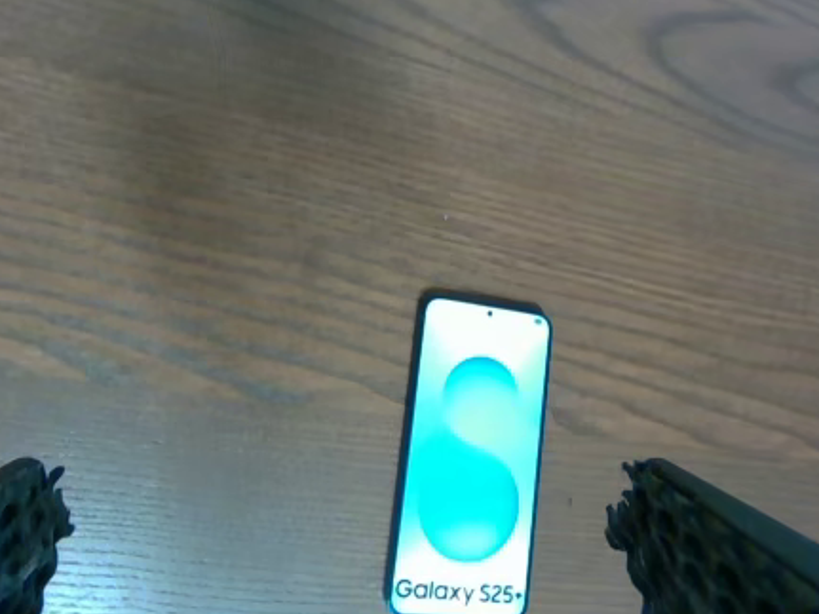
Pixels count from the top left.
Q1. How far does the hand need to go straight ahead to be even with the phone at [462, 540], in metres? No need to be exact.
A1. 0.15 metres.

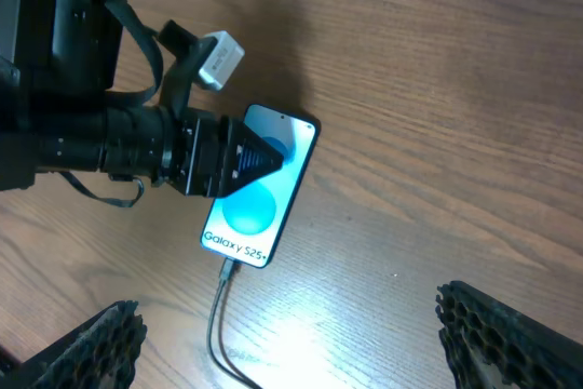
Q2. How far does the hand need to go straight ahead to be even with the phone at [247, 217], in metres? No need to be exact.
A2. 0.25 metres.

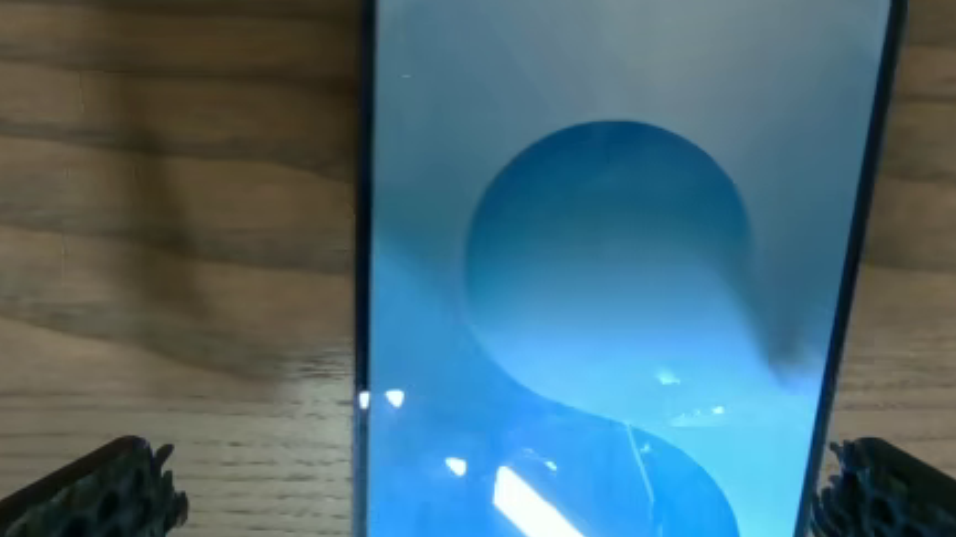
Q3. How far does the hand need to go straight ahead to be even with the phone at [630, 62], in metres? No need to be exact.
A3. 0.03 metres.

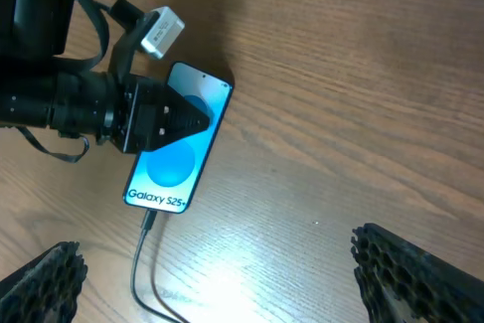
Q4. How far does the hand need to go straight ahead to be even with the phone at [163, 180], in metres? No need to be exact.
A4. 0.23 metres.

